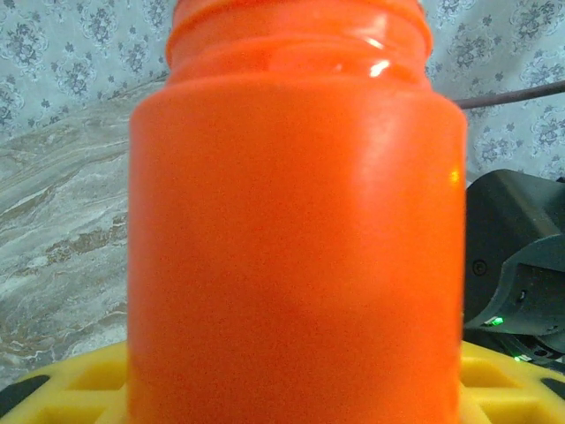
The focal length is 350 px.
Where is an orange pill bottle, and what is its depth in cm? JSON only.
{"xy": [297, 221], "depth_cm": 4.4}
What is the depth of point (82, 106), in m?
0.547
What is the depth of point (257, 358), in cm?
4.5
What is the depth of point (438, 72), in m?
0.580
